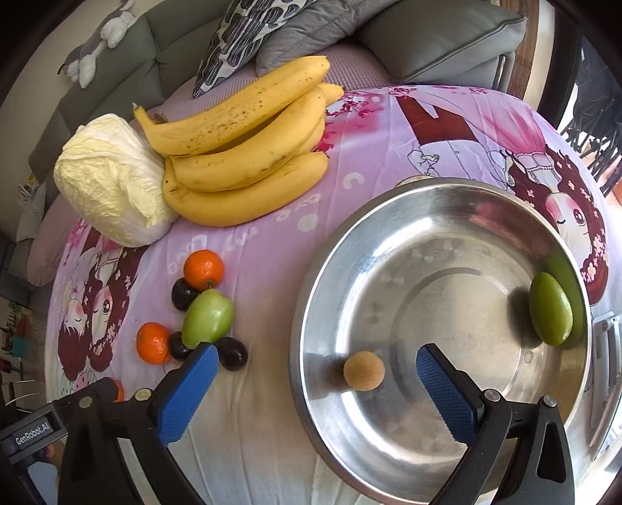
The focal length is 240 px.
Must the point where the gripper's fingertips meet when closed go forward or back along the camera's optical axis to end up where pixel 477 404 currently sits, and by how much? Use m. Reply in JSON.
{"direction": "back", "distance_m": 0.071}

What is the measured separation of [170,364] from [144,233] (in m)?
0.140

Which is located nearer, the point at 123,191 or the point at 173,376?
the point at 173,376

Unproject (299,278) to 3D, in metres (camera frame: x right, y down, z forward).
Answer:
(-0.013, 0.004, 0.185)

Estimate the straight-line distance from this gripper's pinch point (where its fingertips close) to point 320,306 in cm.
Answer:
2.7

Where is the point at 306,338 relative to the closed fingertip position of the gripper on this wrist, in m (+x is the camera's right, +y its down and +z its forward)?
(-0.006, 0.002, 0.011)

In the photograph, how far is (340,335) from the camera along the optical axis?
15.9 cm

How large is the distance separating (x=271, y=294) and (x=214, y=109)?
16.5cm

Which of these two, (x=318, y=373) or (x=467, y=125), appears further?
(x=467, y=125)

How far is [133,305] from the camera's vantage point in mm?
222

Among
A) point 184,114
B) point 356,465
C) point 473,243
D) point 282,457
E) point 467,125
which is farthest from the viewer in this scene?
point 184,114

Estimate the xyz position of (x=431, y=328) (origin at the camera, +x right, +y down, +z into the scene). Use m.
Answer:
(0.082, 0.038, 0.152)

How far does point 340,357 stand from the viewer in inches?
6.06

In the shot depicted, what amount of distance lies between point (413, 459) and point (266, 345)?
0.463ft

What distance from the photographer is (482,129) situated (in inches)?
7.84

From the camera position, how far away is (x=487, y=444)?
0.040 m

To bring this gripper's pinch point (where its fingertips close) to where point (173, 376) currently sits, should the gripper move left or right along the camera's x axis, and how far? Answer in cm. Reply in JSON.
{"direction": "left", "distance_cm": 5.6}

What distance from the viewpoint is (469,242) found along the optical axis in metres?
0.164

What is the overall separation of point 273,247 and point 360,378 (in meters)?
0.126

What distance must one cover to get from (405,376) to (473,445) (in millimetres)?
106

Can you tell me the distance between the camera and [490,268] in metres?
0.153

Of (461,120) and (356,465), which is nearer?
(356,465)

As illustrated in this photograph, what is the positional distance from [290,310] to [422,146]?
8.29 inches

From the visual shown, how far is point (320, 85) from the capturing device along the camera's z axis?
19.1cm

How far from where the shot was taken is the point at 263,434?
148 millimetres

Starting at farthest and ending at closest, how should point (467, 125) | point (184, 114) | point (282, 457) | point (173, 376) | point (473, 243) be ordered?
point (184, 114) > point (467, 125) > point (473, 243) > point (282, 457) > point (173, 376)

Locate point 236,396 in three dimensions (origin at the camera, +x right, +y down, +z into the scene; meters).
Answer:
(-0.062, 0.097, 0.164)
